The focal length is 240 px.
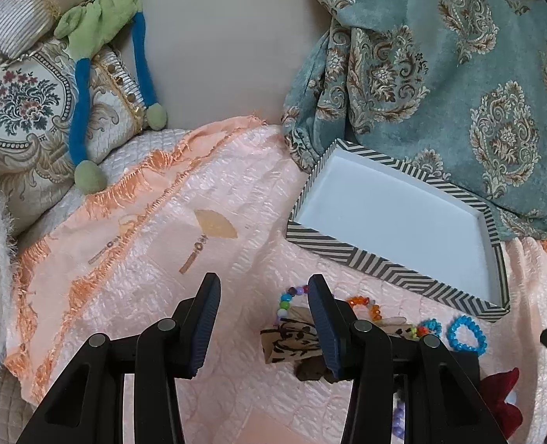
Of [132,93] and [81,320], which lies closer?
[81,320]

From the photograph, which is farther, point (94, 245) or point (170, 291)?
point (94, 245)

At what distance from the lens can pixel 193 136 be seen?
0.454 metres

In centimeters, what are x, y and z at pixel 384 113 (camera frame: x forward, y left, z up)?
(38.2, -20.9, 20.2)

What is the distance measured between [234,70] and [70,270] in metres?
0.505

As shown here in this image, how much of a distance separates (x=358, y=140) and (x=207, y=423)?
18.28 inches

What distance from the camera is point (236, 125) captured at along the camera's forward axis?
0.499 meters

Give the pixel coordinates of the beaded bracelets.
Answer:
[464,333]

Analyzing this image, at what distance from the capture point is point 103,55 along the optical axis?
0.400 meters

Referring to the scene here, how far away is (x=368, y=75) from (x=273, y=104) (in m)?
0.224

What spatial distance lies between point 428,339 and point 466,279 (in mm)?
294

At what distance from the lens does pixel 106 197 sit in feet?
1.016

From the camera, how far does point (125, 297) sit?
0.718 ft

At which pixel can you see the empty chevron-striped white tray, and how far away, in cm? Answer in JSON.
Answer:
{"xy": [395, 270], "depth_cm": 23.1}

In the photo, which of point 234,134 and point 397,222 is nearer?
point 397,222

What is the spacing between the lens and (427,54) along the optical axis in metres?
0.281

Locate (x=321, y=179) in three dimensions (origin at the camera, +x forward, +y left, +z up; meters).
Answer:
(0.365, -0.075, 0.066)

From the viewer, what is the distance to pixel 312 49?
1.276 ft

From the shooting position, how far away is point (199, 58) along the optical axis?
0.459 m
